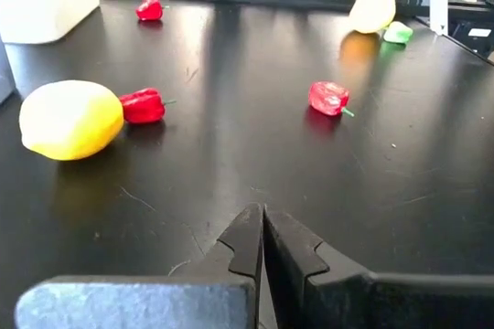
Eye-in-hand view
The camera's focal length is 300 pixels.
> Measure the width of the small red pepper at pixel (327, 95) from the image.
3.4 centimeters
> What distance separates the yellow lemon at pixel (71, 112) from the camera?
17.5 centimeters
> i need the depth for the small red pepper at pixel (327, 95)
26.8 centimeters
